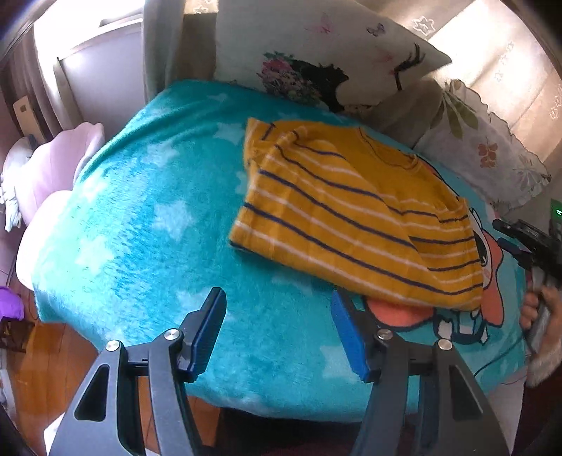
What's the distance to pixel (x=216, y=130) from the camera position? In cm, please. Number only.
30.6
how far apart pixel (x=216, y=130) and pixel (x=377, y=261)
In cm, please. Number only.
30.2
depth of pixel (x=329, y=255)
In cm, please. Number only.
22.3
